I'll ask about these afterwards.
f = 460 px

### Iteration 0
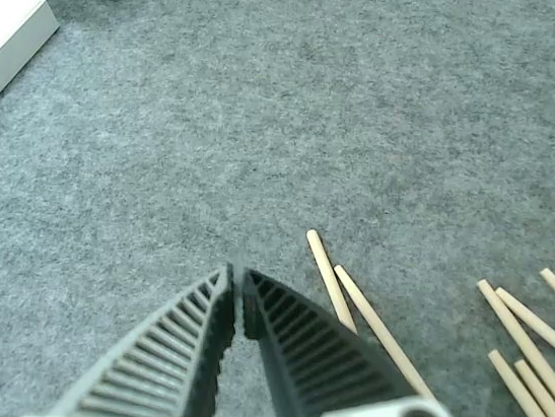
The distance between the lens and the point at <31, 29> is 30cm.
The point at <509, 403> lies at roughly 19cm from the camera.
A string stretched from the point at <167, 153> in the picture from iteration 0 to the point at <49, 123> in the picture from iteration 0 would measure 8cm.
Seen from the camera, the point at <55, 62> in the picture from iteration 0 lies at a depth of 31cm.

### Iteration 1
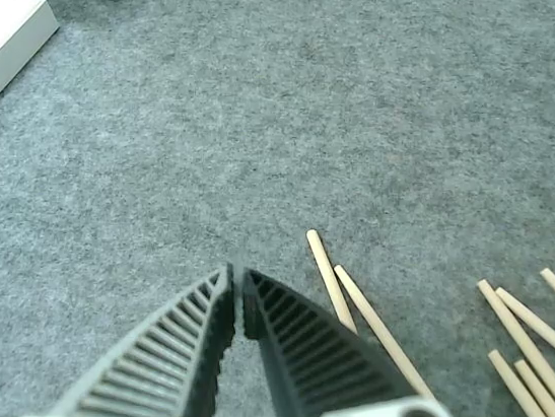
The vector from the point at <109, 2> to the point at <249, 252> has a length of 24cm.
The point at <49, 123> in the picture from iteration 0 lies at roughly 28cm from the camera.
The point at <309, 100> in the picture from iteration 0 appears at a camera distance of 28cm.
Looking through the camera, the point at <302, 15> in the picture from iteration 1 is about 32cm away.
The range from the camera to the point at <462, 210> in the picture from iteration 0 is 23cm.
